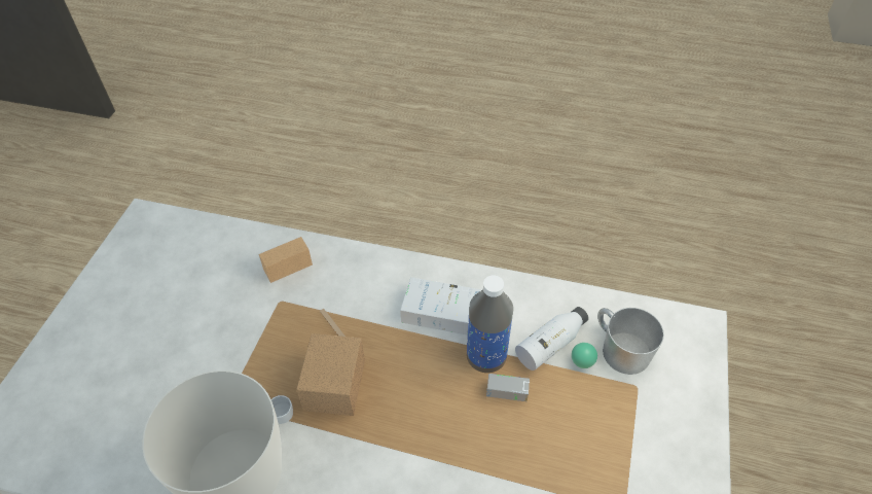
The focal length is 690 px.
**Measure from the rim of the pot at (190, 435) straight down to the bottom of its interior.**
about 0.15 metres

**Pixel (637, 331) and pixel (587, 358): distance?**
about 0.12 metres

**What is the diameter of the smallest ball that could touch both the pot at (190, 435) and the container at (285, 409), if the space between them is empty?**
about 0.02 metres

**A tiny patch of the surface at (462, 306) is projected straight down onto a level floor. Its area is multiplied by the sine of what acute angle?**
about 90°

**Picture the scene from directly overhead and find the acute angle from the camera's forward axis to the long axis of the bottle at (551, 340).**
about 51°

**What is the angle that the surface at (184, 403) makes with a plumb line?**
about 5°

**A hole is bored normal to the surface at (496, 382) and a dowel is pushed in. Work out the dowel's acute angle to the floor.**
about 90°

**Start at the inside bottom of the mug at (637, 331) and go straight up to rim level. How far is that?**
about 0.07 metres

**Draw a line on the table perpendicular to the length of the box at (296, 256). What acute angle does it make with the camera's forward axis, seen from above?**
about 30°

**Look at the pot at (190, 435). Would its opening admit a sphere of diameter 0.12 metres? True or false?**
true

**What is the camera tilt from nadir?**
about 39°

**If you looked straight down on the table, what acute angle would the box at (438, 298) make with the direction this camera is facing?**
about 77°

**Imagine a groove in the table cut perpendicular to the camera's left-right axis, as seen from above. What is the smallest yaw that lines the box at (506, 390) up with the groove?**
about 81°

